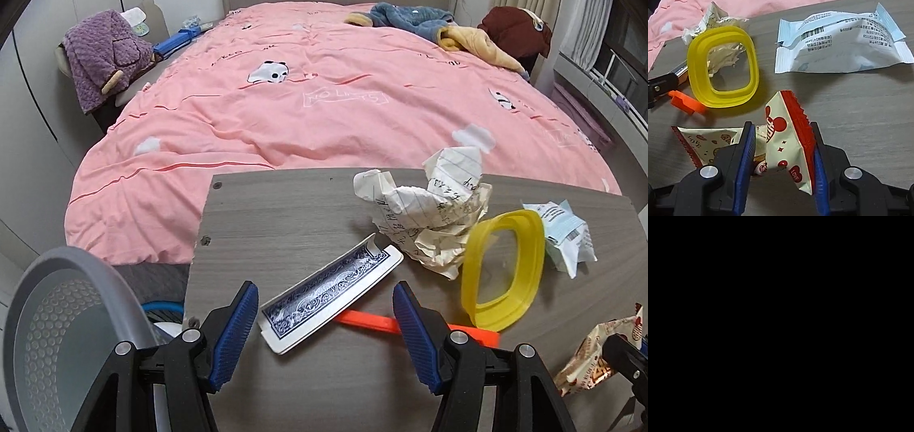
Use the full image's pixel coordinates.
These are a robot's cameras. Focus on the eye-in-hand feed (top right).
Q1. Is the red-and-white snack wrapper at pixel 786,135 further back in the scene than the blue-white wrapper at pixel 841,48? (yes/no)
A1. No

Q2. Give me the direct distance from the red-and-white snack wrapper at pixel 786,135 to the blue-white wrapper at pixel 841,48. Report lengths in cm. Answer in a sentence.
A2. Between the red-and-white snack wrapper at pixel 786,135 and the blue-white wrapper at pixel 841,48, the distance is 9.2 cm.

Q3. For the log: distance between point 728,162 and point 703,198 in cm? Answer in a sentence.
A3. distance from point 728,162 to point 703,198 is roughly 2.4 cm

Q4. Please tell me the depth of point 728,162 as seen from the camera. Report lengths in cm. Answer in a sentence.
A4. From the lens, point 728,162 is about 9.2 cm away.

